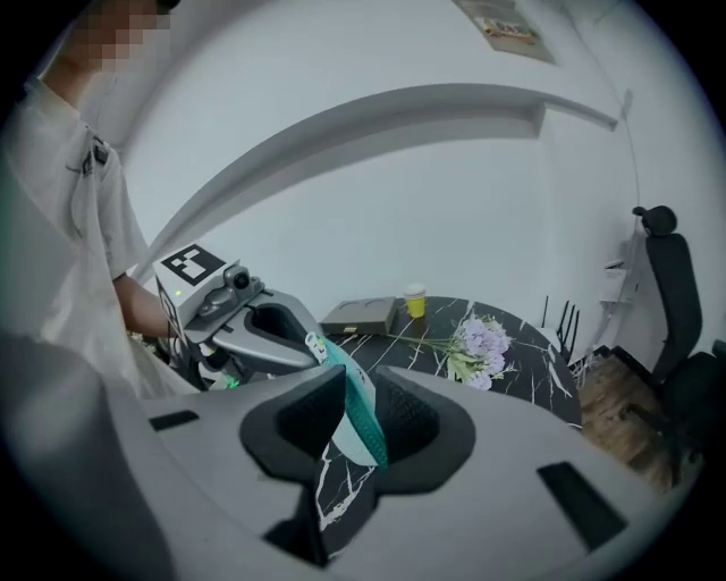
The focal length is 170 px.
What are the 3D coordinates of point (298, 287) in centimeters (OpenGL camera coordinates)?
(-31.6, -1.3, -81.1)

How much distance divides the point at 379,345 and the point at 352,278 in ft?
1.176

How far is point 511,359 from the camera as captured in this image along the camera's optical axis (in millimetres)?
276

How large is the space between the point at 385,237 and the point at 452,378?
54.7 centimetres

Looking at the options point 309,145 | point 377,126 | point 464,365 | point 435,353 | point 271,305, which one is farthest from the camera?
point 309,145

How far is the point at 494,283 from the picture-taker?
0.663 m

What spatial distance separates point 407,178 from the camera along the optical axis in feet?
1.955

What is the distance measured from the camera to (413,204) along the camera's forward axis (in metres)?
0.625

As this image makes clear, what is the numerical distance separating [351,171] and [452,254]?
534 mm

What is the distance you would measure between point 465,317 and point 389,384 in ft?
1.651

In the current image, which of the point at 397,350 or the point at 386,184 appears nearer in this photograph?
the point at 397,350

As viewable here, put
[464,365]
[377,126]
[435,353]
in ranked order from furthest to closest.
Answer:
[377,126] > [435,353] > [464,365]

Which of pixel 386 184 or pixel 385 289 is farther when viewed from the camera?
pixel 385 289

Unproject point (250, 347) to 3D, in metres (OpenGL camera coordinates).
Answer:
(-0.098, -0.054, -0.127)

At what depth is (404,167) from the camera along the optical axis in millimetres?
584

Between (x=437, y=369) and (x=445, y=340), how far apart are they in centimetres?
10.2

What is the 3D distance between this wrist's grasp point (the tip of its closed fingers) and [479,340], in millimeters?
284

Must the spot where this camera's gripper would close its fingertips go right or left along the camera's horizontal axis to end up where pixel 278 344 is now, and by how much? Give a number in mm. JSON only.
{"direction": "left", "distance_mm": 68}

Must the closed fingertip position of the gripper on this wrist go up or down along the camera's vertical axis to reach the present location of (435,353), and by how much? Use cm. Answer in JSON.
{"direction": "down", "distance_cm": 11.3}

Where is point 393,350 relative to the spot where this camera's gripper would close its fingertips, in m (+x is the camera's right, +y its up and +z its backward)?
(0.086, -0.121, -0.331)

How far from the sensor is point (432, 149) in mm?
541

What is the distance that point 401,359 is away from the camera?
399mm

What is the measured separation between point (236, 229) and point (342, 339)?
0.809 m

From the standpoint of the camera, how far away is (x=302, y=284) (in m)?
0.802

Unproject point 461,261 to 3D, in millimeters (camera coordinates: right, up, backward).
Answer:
(410, 99, -661)

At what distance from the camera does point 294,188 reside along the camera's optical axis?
67.2 centimetres

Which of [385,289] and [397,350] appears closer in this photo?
[397,350]
